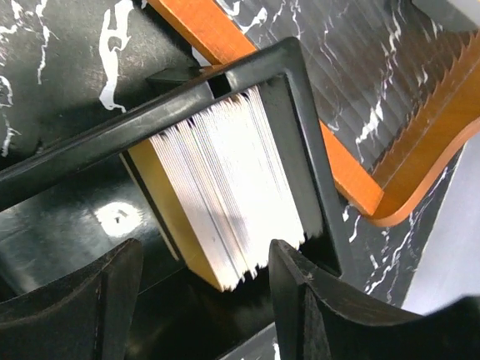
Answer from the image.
Q: Tell me the distance between the camera and the black box at column 302, row 133. Roughly is fine.
A: 15 cm.
Q: What's the along-axis gap between the gripper tips and the credit cards at column 227, row 196? Roughly is fine.
A: 2 cm.
Q: Is the arm lined up on the black box at column 302, row 133, give or take 2 cm? Return a boolean.
A: False
Q: How far to the left or right of where the gripper is pointing is the credit cards at column 227, row 196? Roughly is fine.
A: Right by 1 cm.
